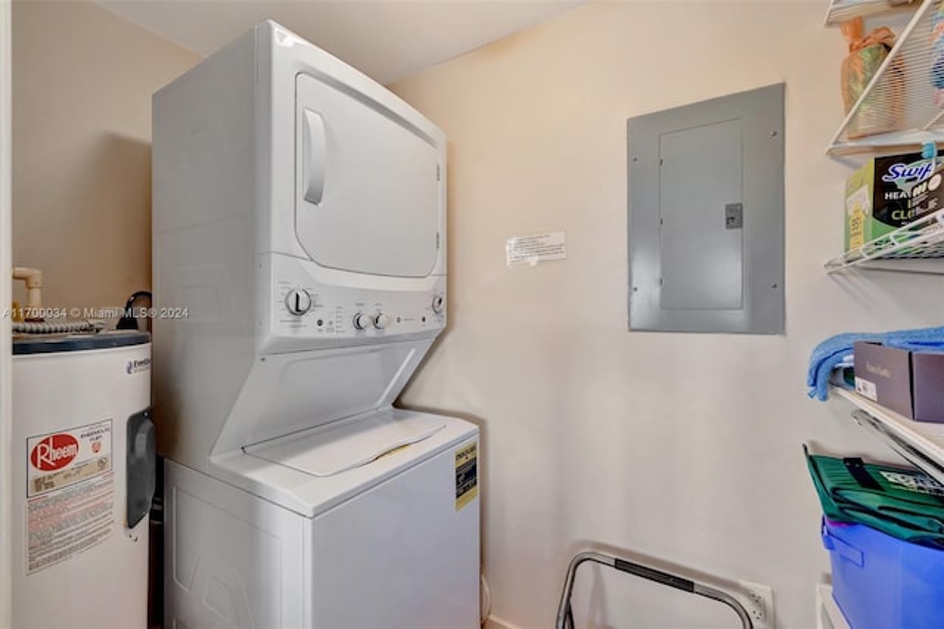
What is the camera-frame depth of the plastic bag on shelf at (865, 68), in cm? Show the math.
Edge pixels: (860, 18), (860, 137)
Actual size across the line of sight ~ 31.1 cm
Size in pixels = 137 - 18 = 119 px
Focal length ~ 400 px
Depth = focal length * actual size / size in pixels = 400 * 31.1 / 119 = 104.5 cm
